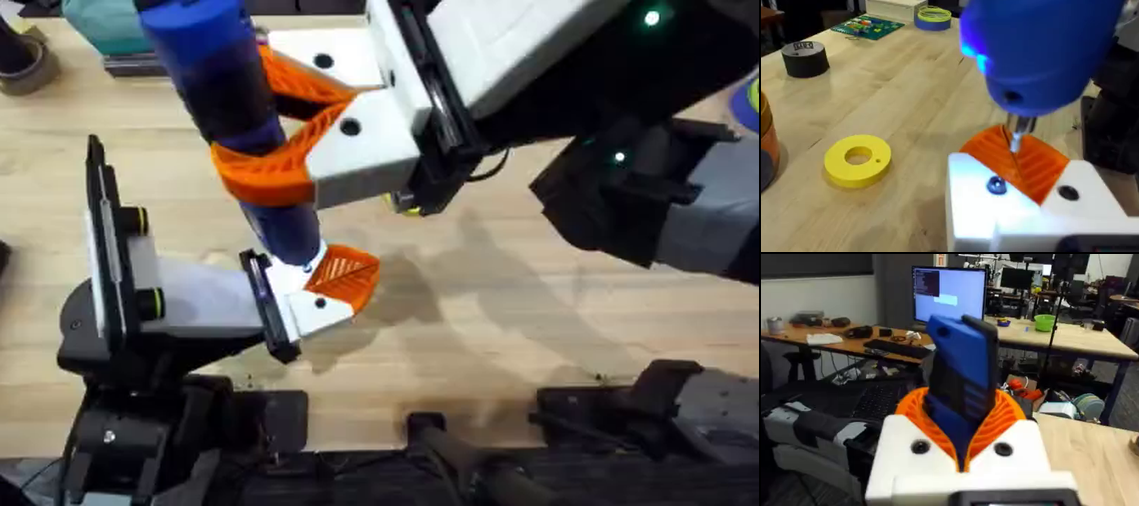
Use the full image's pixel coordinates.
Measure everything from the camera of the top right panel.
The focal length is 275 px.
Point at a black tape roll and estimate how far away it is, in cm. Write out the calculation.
Location: (804, 57)
Opposite edges: (784, 64), (825, 54)
Size in the image = √((825 − 784)² + (64 − 54)²) = 42 px
Physical size ≈ 8.3 cm
Distance = focal length × physical size ÷ size in the image = 275 × 8.3 ÷ 42 = 54.3 cm
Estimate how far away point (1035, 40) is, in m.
0.076
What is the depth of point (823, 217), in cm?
31.3
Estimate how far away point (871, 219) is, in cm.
31.4
